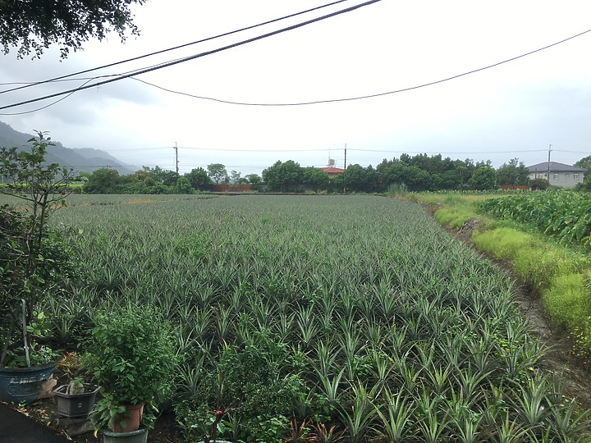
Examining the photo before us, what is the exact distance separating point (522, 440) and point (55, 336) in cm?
522

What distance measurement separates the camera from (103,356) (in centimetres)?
297

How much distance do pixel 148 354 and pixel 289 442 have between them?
126 cm

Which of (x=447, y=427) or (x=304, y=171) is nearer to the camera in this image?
(x=447, y=427)

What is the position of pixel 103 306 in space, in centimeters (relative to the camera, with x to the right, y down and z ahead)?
(-256, 113, 518)

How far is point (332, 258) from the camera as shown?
7.70 metres

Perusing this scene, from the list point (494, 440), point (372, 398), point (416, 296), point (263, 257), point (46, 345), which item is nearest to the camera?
point (494, 440)

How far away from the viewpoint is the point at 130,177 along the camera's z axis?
70000 millimetres

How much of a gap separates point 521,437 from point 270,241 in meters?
7.47

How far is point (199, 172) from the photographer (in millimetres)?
70750

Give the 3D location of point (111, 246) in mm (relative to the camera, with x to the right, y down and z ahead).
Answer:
(-4050, 550, 8547)

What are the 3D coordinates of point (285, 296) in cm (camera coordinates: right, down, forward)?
(-15, 113, 584)

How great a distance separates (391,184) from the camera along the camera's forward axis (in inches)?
2539

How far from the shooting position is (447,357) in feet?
12.7

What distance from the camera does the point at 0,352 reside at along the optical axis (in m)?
4.18

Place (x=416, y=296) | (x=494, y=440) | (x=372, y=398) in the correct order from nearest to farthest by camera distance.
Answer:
(x=494, y=440) → (x=372, y=398) → (x=416, y=296)

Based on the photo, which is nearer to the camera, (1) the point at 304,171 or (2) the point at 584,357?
(2) the point at 584,357

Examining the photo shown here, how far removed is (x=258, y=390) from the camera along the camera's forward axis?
2834 millimetres

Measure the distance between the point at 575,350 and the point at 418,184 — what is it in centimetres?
6529

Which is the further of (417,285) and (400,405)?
(417,285)

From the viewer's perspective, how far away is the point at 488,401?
3365 millimetres

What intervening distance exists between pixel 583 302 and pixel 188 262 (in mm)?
6330

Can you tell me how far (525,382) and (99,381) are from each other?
3706mm
